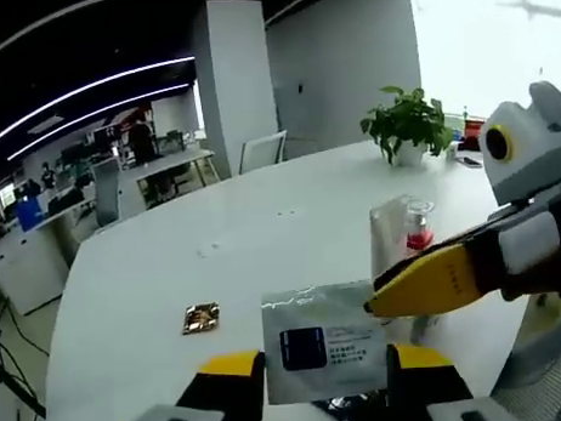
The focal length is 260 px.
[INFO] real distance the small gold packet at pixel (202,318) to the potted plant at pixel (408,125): 0.92 m
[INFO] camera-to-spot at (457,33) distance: 1.51 m
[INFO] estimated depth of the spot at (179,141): 3.87 m
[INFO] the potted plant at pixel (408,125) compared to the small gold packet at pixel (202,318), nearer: the small gold packet
